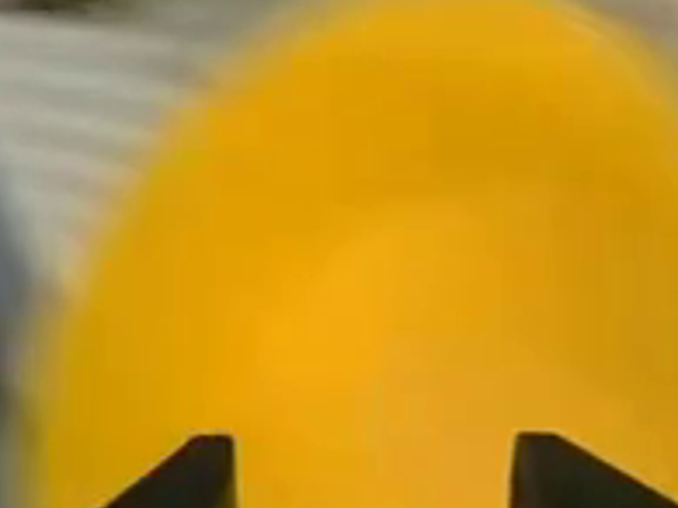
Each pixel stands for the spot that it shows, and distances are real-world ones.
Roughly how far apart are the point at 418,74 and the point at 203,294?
0.203ft

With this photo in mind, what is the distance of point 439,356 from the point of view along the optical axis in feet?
0.677

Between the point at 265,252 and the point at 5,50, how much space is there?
0.451ft

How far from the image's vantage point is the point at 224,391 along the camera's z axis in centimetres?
22.5

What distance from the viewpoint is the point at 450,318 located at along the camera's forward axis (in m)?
0.205

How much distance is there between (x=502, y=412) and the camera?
200mm

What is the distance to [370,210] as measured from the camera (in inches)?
8.35

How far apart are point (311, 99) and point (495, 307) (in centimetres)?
5.0

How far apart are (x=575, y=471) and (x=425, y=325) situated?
11.6 cm

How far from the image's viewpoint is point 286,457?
0.220 metres

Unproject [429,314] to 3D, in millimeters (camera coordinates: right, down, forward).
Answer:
(16, 11, 208)

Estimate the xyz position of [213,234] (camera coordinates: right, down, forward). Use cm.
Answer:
(-2.5, -0.4, 21.8)

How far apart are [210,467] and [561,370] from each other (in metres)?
0.110

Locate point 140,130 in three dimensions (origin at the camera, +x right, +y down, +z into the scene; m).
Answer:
(-0.051, -0.031, 0.285)

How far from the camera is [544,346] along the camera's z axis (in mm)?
195

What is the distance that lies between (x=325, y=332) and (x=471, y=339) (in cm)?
3.1

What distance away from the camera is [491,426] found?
0.658ft

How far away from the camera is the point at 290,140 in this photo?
0.210 meters
